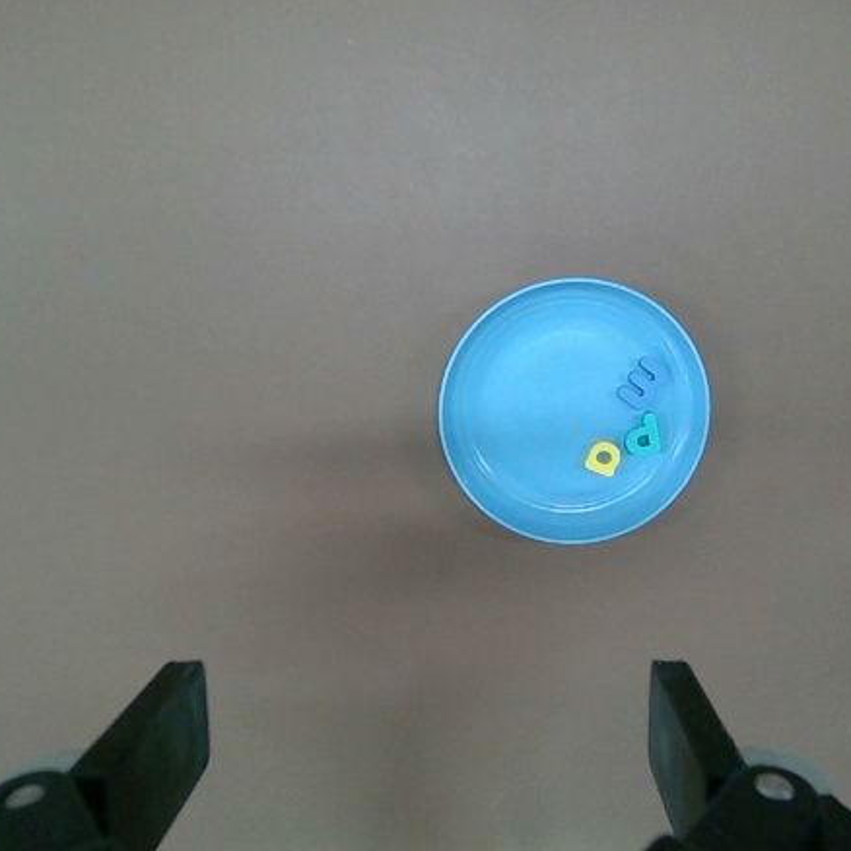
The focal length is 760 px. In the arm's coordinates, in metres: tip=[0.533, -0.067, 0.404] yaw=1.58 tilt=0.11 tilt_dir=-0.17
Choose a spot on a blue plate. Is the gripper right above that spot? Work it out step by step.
Blue plate: pixel (574, 412)
Spot straight below the gripper: (474, 371)
Gap right in the picture: about 0.074 m
Gap up in the picture: about -0.034 m
Picture right, in the arm's axes = (cos(yaw), sin(yaw)) = (cos(1.58), sin(1.58)) = (-0.009, 1.000)
Picture up, in the arm's axes = (-sin(yaw), cos(yaw)) = (-1.000, -0.009)
Move = gap right * picture right + gap up * picture up = 0.074 * (-0.009, 1.000) + (-0.034) * (-1.000, -0.009) = (0.033, 0.074) m
Goal = tip + move = (0.533, -0.067) + (0.033, 0.074) = (0.566, 0.007) m
Distance to move = sqrt(0.033^2 + 0.074^2) = 0.081 m
Lined up (within 0.02 m)? 0.081 >= 0.02, so no
